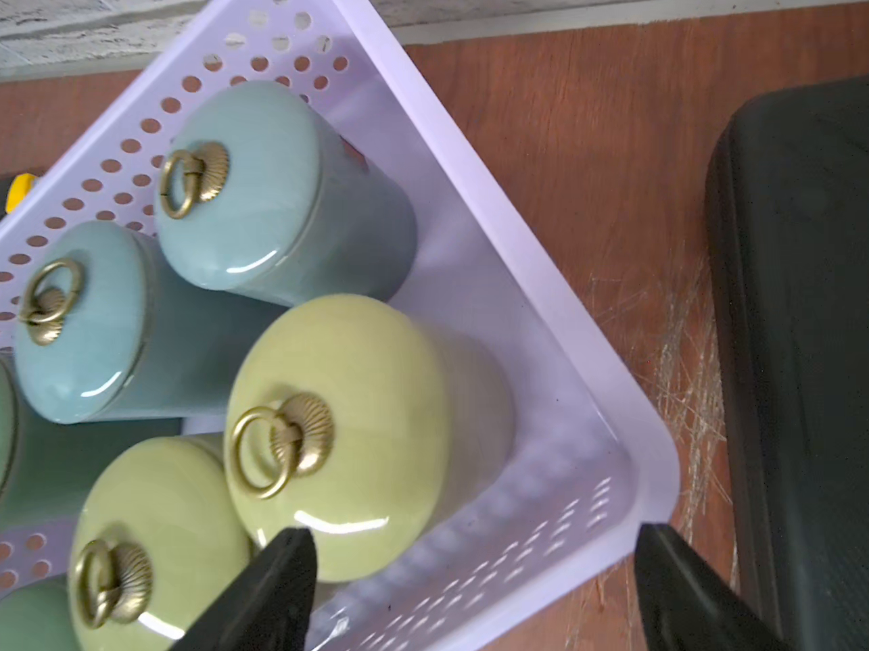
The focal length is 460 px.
If the photo were mistakenly rotated 180 degrees and then flipped top-to-bottom, which side of centre would the basket @ (x=293, y=28) be on, left or right?
Answer:
right
After a quarter turn to the left, which edge would the basket @ (x=293, y=28) be closer to, the top or bottom?
Answer:
bottom
